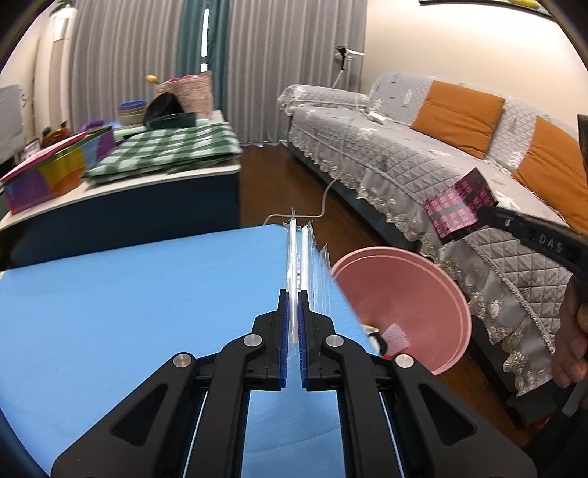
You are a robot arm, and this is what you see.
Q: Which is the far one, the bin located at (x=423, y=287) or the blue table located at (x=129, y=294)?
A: The bin.
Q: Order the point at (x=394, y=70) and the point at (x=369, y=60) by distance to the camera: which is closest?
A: The point at (x=394, y=70).
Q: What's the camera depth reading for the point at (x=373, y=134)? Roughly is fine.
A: 0.74 m.
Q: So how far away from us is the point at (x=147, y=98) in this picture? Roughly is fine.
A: 1.37 m.
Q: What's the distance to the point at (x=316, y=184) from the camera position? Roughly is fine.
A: 1.28 m.
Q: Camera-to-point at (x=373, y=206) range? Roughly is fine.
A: 0.79 m.
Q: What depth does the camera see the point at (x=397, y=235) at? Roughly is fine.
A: 0.72 m.
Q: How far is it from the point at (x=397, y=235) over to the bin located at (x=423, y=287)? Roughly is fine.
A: 0.37 m.
